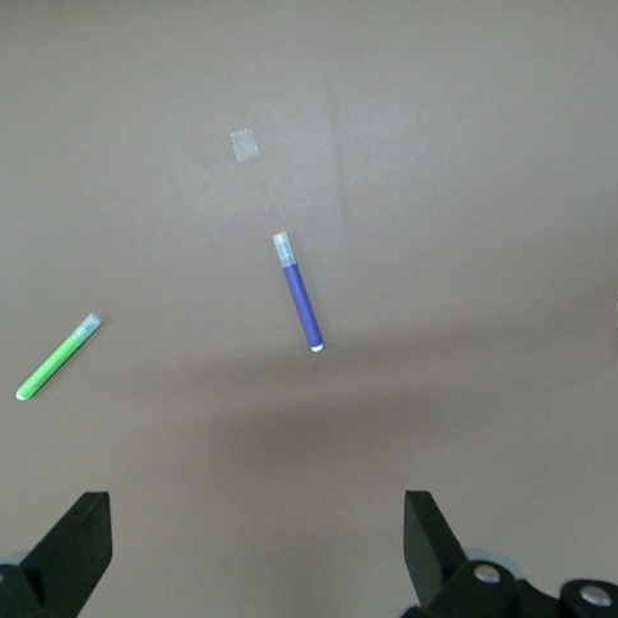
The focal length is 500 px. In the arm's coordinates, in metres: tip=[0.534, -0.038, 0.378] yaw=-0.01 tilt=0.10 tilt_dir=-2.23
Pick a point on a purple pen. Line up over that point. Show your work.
Purple pen: pixel (281, 238)
Going straight down, the gripper lands at: (302, 313)
Gap right in the image ~ -0.021 m
Gap up in the image ~ 0.078 m
Image right, in the arm's axes = (cos(yaw), sin(yaw)) = (cos(-0.01), sin(-0.01)) = (1.000, -0.010)
Image up, in the arm's axes = (-sin(yaw), cos(yaw)) = (0.010, 1.000)
Move = gap right * image right + gap up * image up = -0.021 * (1.000, -0.010) + 0.078 * (0.010, 1.000) = (-0.020, 0.078) m
Goal = tip + move = (0.534, -0.038) + (-0.020, 0.078) = (0.514, 0.040) m
Length of the move = sqrt((-0.020)**2 + 0.078**2) = 0.081 m
Lined up before moving (within 0.02 m)? 0.081 >= 0.02, so no
